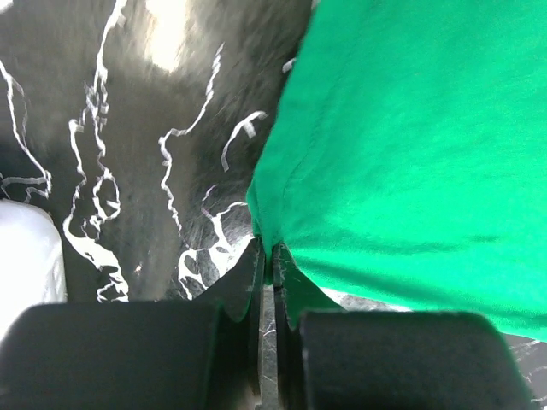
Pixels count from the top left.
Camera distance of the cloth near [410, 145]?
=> About 126 millimetres.
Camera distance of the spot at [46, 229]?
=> About 137 millimetres.
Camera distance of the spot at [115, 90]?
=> About 116 millimetres.
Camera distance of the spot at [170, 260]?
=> About 166 millimetres.
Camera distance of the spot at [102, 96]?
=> About 117 millimetres.
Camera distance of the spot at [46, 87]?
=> About 116 millimetres.
